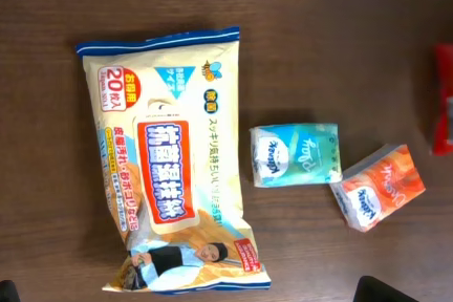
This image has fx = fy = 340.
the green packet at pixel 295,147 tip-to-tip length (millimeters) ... 78
